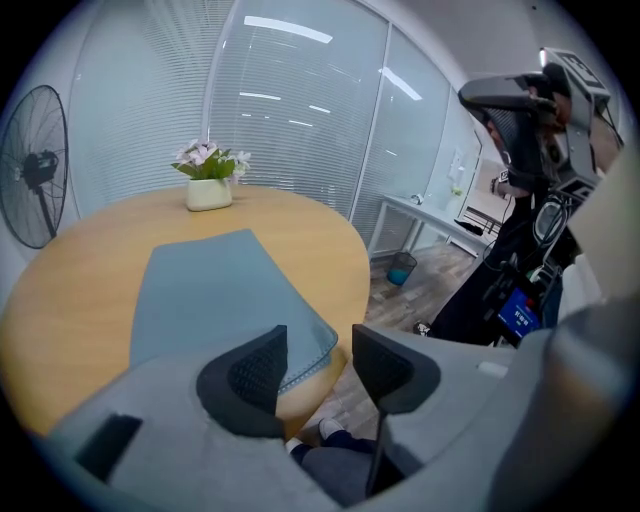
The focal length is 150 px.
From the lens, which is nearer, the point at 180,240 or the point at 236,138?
the point at 180,240

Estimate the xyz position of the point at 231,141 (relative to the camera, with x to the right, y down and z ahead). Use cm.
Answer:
(-49.8, -63.1, 67.0)

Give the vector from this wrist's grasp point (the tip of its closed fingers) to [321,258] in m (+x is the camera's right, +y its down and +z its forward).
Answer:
(-0.005, -0.044, 0.121)

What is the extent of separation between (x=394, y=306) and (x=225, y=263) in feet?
4.344

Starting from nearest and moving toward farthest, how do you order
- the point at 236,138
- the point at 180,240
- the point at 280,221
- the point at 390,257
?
the point at 180,240
the point at 280,221
the point at 236,138
the point at 390,257

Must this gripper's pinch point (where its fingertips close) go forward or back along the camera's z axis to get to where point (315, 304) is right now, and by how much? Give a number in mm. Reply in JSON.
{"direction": "forward", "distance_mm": 43}

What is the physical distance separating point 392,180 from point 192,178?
5.022ft

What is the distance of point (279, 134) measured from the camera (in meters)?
0.760

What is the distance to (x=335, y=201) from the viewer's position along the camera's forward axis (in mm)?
1183

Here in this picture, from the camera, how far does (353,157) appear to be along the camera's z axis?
3.390 feet

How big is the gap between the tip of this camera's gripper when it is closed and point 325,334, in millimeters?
19

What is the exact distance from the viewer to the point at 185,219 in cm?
26.7

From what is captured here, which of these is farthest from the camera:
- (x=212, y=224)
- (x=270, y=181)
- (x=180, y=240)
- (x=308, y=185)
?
(x=308, y=185)

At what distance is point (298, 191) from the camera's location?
1.015 m

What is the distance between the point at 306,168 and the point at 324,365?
107.8cm

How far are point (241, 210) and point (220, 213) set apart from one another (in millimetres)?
55

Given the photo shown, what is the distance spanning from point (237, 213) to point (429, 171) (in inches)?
82.97

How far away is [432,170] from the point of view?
147.9 cm

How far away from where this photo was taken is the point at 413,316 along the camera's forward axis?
3.578 feet

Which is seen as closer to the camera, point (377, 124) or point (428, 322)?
point (377, 124)

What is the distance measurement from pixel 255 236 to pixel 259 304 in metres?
0.155

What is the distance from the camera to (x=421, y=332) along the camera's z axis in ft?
2.925

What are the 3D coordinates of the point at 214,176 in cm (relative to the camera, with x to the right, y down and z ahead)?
(-26.5, -19.3, 31.3)

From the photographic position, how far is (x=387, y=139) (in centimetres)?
104.2

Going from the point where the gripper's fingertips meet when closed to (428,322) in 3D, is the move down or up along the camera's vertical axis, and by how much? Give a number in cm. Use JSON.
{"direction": "down", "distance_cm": 53.9}

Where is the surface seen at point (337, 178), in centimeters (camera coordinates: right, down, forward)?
(13.8, -56.6, 107.9)

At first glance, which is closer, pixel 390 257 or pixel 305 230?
pixel 305 230
